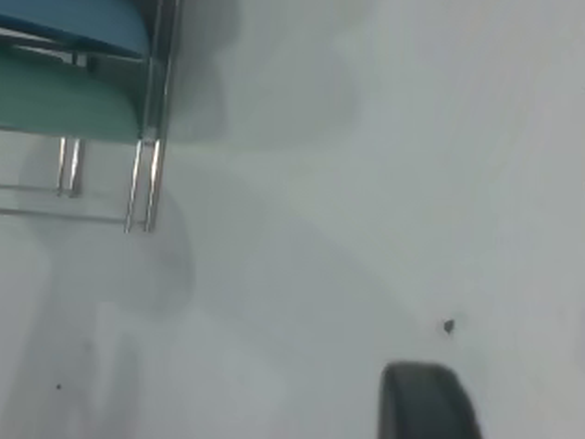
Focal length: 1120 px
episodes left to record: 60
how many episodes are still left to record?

60 episodes

Determine whether the rack located at x=102, y=180 or the spot at x=226, y=332 is closer to the camera.

the spot at x=226, y=332

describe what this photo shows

A pale surface with soft shadows and a couple of dark specks, a wire frame holding blue and green items at one corner, and a blurry dark gripper tip at the bottom edge.

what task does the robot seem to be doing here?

It's not clear from this one frame, but it may be loading or unloading the metal rack.

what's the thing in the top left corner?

a metal wire rack

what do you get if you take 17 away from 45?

Taking 17 away from 45 leaves 28.

